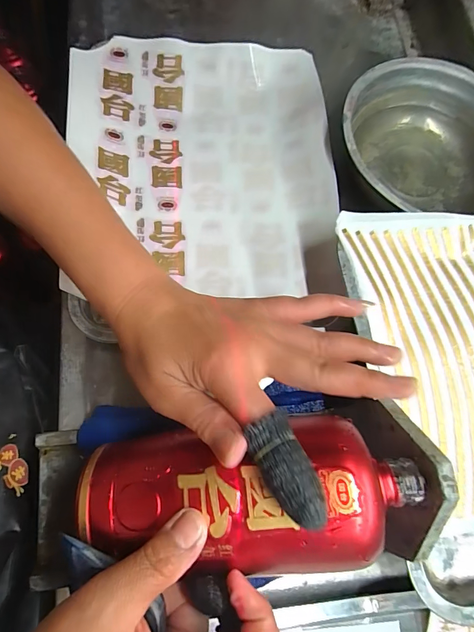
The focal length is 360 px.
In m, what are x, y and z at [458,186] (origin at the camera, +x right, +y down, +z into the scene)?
(0.244, -0.141, 0.443)

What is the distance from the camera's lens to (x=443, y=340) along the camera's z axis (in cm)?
32.5

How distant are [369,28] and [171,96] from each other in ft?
1.000

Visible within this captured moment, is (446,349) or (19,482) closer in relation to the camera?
(19,482)

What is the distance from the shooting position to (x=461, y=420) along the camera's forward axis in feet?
0.982

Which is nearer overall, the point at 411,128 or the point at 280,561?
the point at 280,561

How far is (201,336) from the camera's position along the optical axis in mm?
203

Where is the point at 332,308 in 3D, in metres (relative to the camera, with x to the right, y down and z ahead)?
(0.058, -0.003, 0.236)

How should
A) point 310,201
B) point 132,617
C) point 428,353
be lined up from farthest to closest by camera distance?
point 310,201 → point 428,353 → point 132,617

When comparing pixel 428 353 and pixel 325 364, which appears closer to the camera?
pixel 325 364

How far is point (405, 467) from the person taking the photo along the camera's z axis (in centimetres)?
20.9

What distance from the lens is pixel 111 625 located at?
0.141 metres

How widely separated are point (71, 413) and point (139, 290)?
0.141 metres

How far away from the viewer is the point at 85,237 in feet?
0.749

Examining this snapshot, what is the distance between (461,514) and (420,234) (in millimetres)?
229

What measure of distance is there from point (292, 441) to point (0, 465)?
224mm

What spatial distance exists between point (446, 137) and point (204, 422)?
44.7cm

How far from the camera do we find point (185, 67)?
424 mm

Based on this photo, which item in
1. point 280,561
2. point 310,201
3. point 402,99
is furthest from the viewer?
point 402,99

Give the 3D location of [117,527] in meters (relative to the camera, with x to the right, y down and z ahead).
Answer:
(-0.066, 0.116, 0.183)

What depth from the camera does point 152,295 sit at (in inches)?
8.56

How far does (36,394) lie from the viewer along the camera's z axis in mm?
328

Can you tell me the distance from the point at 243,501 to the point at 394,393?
9.6cm
